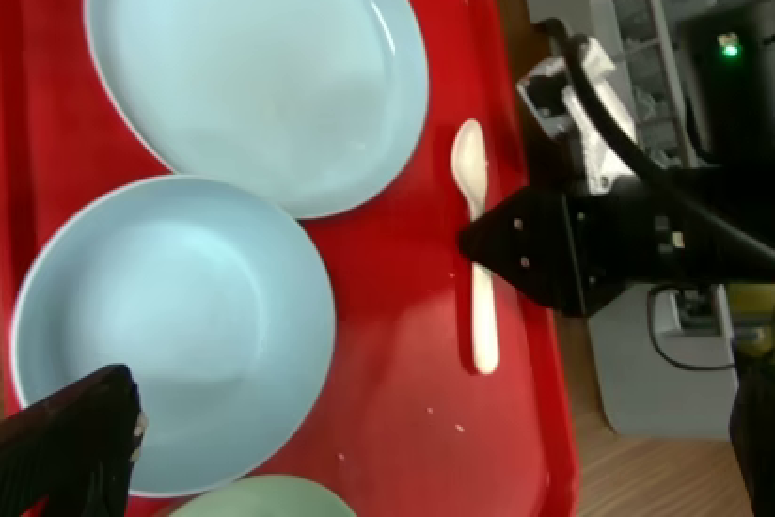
[request] Give the distance from the end effector fingertips to the red tray @ (x=429, y=440). Give it in m. Format: JSON
[reply] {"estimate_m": 0.271}
